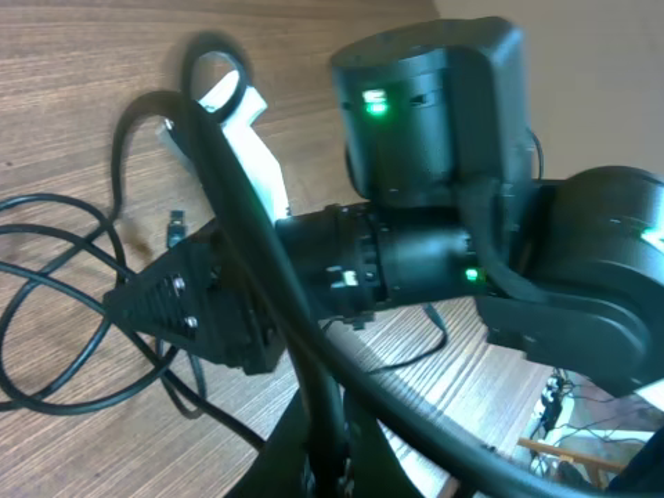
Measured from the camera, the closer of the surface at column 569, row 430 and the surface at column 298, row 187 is the surface at column 298, row 187.
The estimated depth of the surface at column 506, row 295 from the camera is 17 cm.
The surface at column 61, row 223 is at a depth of 33 cm.
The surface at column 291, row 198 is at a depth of 48 cm.
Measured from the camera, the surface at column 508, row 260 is 17 cm away.
